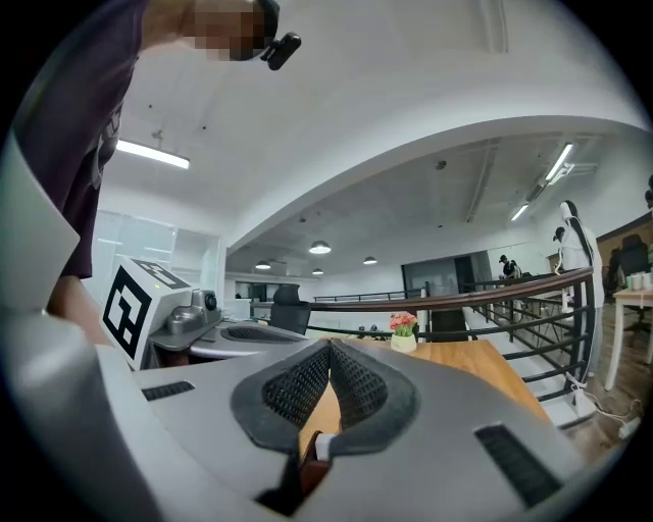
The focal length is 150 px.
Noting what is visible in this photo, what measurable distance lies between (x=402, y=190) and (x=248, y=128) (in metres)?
3.643

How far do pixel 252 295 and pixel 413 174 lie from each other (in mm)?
7832

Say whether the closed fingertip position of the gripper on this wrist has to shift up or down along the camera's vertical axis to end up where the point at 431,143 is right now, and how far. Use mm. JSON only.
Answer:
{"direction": "up", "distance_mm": 1039}

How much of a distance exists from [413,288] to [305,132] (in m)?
6.852

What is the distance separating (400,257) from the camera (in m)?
6.087

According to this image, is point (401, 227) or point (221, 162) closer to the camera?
point (221, 162)

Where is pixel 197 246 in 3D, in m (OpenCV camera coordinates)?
(-3.148, -0.364, 3.055)

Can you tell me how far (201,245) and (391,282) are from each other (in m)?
6.775

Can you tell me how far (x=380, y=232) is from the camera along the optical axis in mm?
5939

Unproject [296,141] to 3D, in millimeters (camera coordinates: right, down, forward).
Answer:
(-504, -1921, 2068)

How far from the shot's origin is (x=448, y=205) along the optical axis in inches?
158.99

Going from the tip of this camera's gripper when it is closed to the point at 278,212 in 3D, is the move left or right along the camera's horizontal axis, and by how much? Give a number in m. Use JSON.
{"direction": "left", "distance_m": 0.681}

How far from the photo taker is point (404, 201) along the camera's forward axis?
3.940 meters

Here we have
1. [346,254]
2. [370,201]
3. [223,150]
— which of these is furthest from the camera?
[346,254]

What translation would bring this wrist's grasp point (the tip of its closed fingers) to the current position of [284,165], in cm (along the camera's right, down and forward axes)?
(-68.0, -155.5, 203.4)

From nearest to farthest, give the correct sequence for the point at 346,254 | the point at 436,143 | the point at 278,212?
the point at 436,143 → the point at 278,212 → the point at 346,254

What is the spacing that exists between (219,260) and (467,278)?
853.4 cm

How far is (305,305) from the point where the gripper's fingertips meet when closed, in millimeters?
1190

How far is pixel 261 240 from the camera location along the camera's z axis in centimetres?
586.8

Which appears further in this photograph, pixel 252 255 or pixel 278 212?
pixel 252 255

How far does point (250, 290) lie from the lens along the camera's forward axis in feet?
23.181

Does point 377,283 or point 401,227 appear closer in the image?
point 401,227

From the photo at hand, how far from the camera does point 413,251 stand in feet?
19.100

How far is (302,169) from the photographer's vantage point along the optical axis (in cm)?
180.6

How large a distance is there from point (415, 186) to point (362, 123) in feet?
8.918

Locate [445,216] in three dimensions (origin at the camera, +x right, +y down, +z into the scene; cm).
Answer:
(423.4, -161.3, 465.7)

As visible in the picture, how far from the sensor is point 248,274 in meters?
5.974
